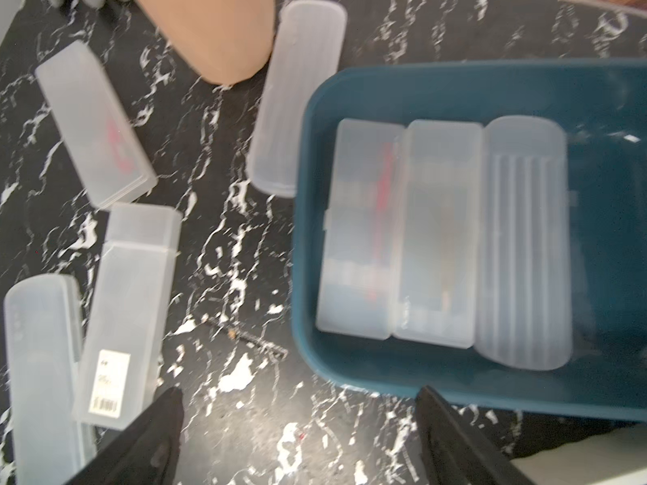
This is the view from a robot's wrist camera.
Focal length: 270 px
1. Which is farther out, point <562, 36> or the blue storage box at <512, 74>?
point <562, 36>
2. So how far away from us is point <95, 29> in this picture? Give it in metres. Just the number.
0.332
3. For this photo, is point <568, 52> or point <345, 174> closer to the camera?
point <345, 174>
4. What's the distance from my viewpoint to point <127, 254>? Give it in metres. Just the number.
0.267
